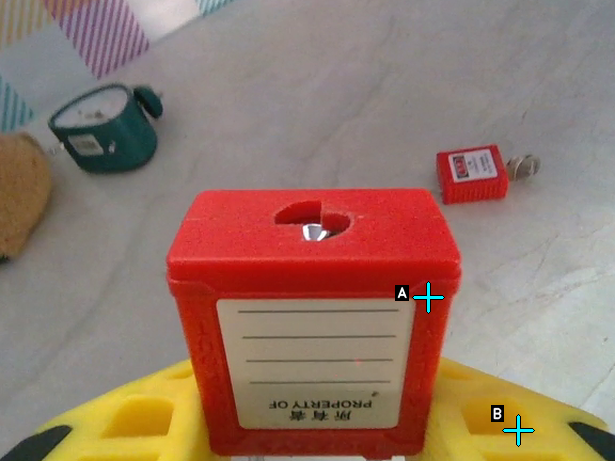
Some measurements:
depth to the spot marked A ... 5.4 cm
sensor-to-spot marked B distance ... 6.7 cm
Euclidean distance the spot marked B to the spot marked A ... 3.3 cm
